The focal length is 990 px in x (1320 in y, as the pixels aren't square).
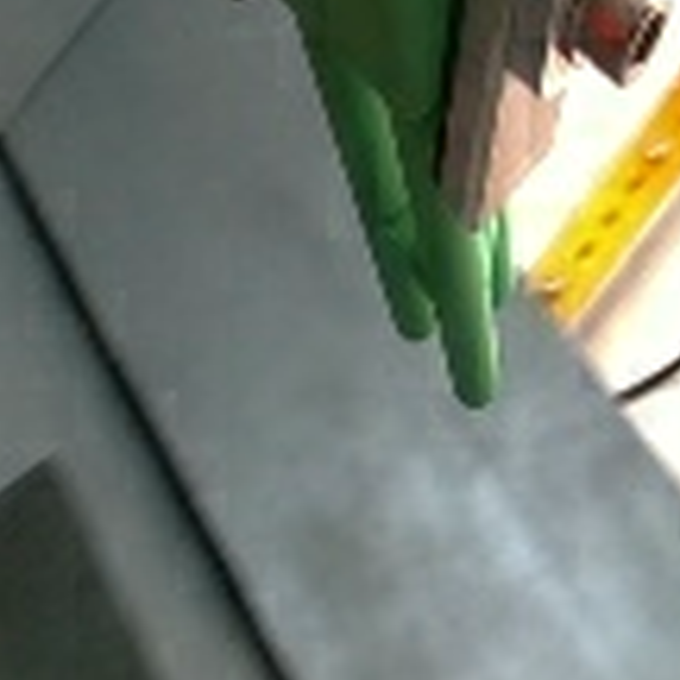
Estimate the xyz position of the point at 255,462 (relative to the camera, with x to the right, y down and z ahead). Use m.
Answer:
(-0.038, 0.040, 0.437)

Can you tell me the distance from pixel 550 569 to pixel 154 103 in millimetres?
268

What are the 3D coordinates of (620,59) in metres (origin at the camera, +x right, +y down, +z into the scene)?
(0.031, -0.023, 0.109)

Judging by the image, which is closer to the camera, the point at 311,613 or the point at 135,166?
the point at 311,613

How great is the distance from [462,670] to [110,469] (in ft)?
0.513

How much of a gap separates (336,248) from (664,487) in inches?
7.00

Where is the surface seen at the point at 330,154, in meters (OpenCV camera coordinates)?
(-0.005, -0.075, 0.525)

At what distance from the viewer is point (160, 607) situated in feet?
1.232

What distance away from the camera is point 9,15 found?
49.5 centimetres

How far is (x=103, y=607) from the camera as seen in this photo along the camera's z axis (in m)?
0.284

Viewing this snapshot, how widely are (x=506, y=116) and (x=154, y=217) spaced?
387 millimetres

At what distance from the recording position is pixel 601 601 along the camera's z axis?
17.10 inches

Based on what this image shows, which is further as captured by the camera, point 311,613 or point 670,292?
point 670,292

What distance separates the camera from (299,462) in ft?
1.444

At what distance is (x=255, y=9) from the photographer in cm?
56.0

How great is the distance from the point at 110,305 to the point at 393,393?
13.7 cm

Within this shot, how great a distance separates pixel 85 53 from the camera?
531mm

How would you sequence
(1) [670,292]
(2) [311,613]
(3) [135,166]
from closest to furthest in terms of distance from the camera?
(2) [311,613] < (3) [135,166] < (1) [670,292]

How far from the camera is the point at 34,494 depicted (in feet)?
0.971

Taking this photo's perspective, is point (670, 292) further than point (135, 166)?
Yes

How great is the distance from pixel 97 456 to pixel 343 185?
179 mm

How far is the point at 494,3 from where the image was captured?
10.9 centimetres

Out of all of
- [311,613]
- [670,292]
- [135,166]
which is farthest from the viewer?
[670,292]
